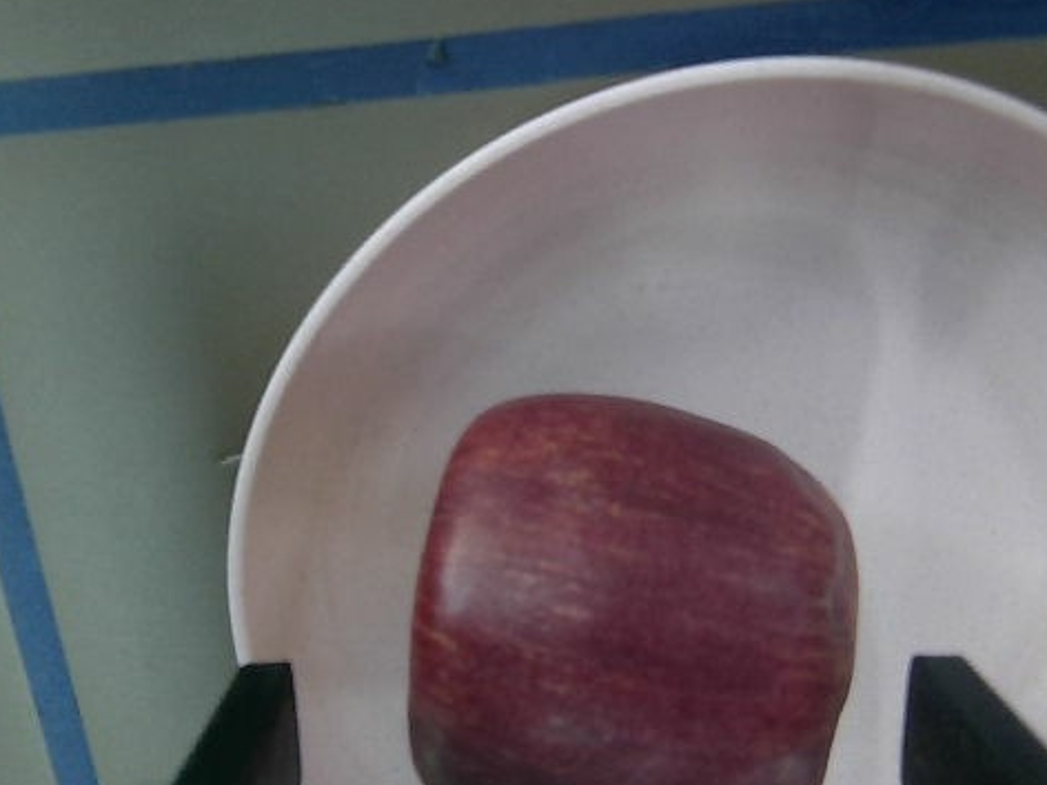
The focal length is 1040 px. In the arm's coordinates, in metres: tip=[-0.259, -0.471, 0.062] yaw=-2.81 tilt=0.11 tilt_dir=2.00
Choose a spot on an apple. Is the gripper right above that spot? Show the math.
Apple: at (635, 606)
Spot straight below the gripper: (598, 693)
Offset right in the picture: about 0.005 m
Offset up in the picture: about 0.020 m
Picture right, in the arm's axes = (cos(yaw), sin(yaw)) = (cos(-2.81), sin(-2.81)) = (-0.946, -0.326)
Picture up, in the arm's axes = (-sin(yaw), cos(yaw)) = (0.326, -0.946)
Move = offset right * picture right + offset up * picture up = 0.005 * (-0.946, -0.326) + 0.020 * (0.326, -0.946) = (0.002, -0.021) m
New position = tip + move = (-0.259, -0.471) + (0.002, -0.021) = (-0.257, -0.492) m
Length of the move = sqrt(0.002^2 + (-0.021)^2) = 0.021 m
Lined up (within 0.02 m)? 0.021 >= 0.02, so no
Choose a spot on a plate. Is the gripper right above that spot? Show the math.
Plate: at (877, 267)
Spot straight below the gripper: (598, 693)
Offset right in the picture: about 0.055 m
Offset up in the picture: about 0.056 m
Picture right, in the arm's axes = (cos(yaw), sin(yaw)) = (cos(-2.81), sin(-2.81)) = (-0.946, -0.326)
Picture up, in the arm's axes = (-sin(yaw), cos(yaw)) = (0.326, -0.946)
Move = offset right * picture right + offset up * picture up = 0.055 * (-0.946, -0.326) + 0.056 * (0.326, -0.946) = (-0.034, -0.071) m
New position = tip + move = (-0.259, -0.471) + (-0.034, -0.071) = (-0.293, -0.542) m
Length of the move = sqrt((-0.034)^2 + (-0.071)^2) = 0.079 m
Lined up (within 0.02 m)? 0.079 >= 0.02, so no
